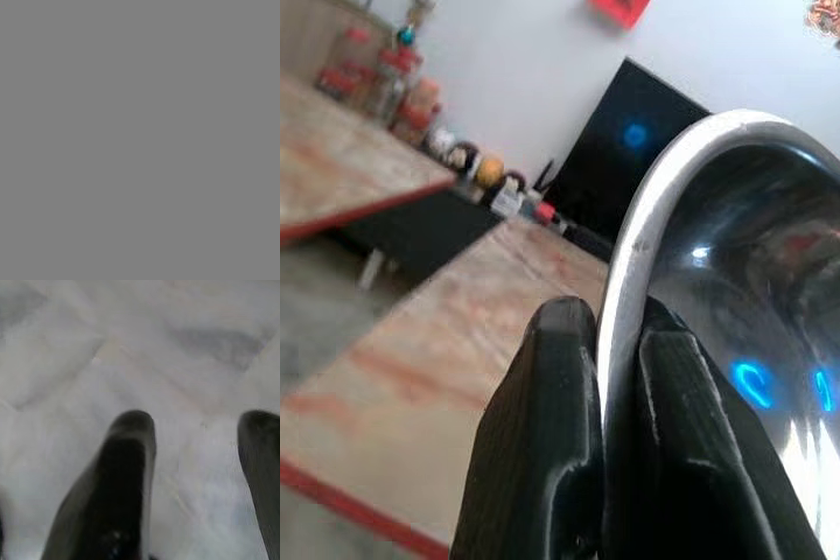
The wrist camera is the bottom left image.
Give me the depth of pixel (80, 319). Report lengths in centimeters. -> 74.6 centimeters.
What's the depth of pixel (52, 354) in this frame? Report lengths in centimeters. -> 72.7 centimeters.
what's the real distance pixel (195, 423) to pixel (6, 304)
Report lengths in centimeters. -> 52.3 centimeters.
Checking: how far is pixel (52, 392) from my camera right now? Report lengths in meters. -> 0.707 meters.
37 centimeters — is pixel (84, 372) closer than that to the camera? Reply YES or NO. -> NO.
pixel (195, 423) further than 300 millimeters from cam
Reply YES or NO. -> YES.
